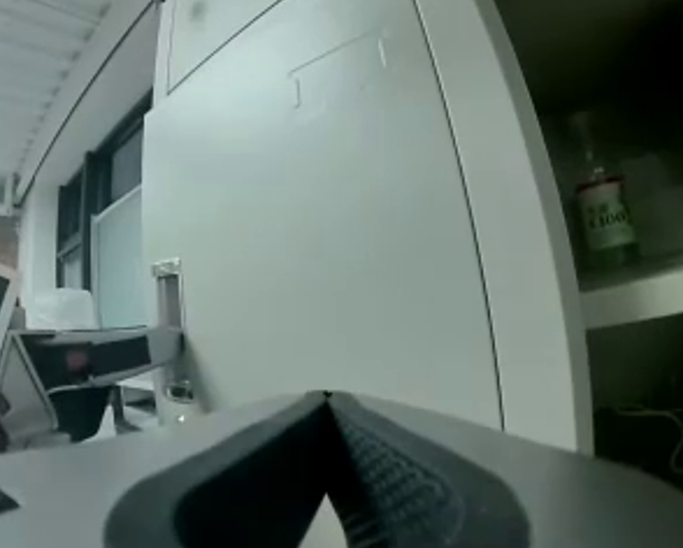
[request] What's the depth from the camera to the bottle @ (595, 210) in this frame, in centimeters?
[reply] 37 centimeters.
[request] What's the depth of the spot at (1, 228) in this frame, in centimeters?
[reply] 308 centimeters.
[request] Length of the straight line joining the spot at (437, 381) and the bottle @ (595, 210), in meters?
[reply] 0.36 meters.
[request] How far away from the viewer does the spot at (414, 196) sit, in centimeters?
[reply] 16 centimeters.
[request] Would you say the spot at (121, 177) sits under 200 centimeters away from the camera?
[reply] No.
